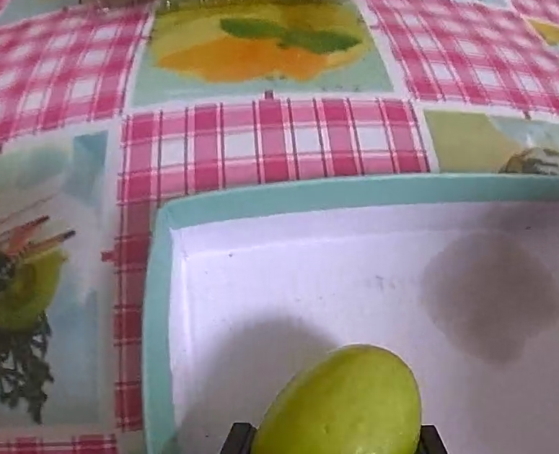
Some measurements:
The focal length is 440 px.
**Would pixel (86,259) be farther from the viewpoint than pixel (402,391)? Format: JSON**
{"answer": true}

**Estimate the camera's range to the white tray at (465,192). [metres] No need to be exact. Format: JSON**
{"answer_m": 0.14}

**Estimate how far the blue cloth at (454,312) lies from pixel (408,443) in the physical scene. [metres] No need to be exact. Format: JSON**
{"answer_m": null}

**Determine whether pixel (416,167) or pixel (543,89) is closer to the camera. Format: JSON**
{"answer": "pixel (416,167)"}

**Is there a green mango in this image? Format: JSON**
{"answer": true}

